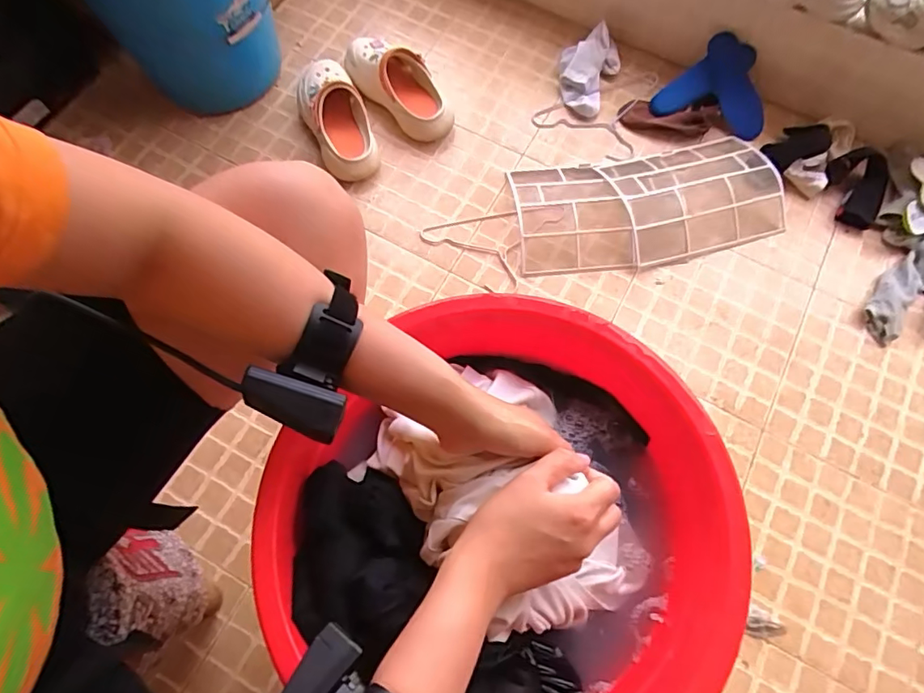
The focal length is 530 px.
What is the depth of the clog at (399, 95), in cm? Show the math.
Edges: (353, 40), (450, 132)
True size ≈ 26.3 cm
Size in pixels = √((450 − 353)² + (132 − 40)²) = 134 px
Depth = focal length × true size ÷ size in pixels = 530 × 26.3 ÷ 134 = 104.0 cm
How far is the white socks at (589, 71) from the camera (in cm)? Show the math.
Edges: (605, 23), (564, 106)
True size ≈ 19.2 cm
Size in pixels = √((605 − 564)² + (106 − 23)²) = 93 px
Depth = focal length × true size ÷ size in pixels = 530 × 19.2 ÷ 93 = 109.4 cm
